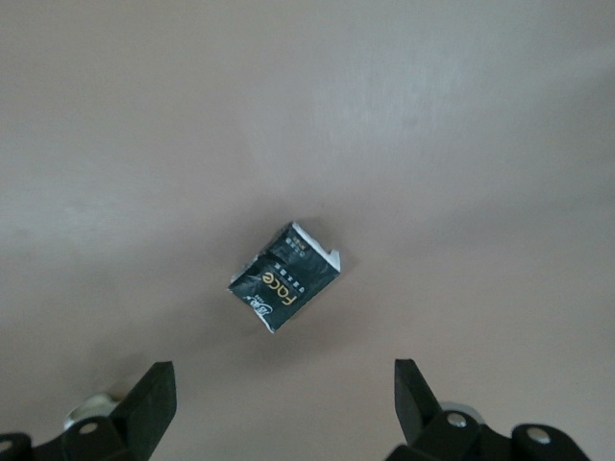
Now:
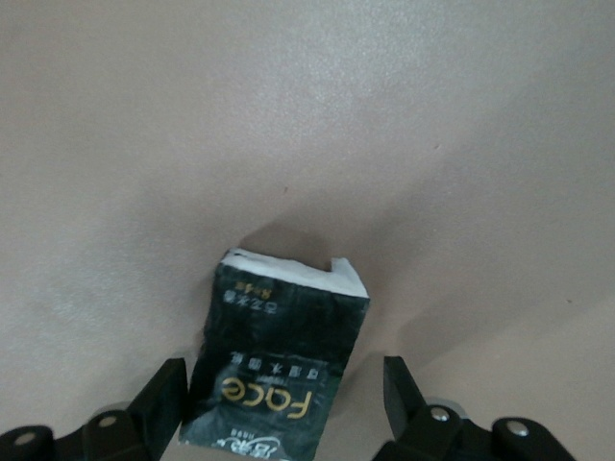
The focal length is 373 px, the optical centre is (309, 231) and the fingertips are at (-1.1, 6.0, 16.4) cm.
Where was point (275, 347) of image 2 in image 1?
[294, 270]
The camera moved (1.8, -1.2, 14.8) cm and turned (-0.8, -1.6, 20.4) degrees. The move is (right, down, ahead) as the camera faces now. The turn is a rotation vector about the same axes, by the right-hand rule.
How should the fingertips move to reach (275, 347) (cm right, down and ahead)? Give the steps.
Match in image 1: (294, 270)
Lens distortion: small
With the camera's turn undone = (294, 270) rotated by (0.8, 1.6, -20.4) degrees = (318, 266)
Disparity in y = 266 - 347 = -81 px
Pixels from centre = 266 - 231 = 35 px
Depth = (focal length × move down - pixels from centre × move ahead) / disparity = (373 × (-1.2) - 35 × 14.8) / (-81) = (-447.6 - 518) / (-81) = -965.6 / (-81) = 11.9 cm
Right of the camera = (x - centre x) × depth / focal length = (275 - 309) × 11.9 / 373 = -1.1 cm
Down from the camera = (y - centre y) × depth / focal length = (347 - 231) × 11.9 / 373 = 3.7 cm
From the fingertips = (right, down, depth) - fingertips = (-1.1, 3.7, 11.9) - (-1.1, 6.0, 16.4) = (0.0, -2.3, -4.5) cm
If I closed now, would that point be between the fingertips? no
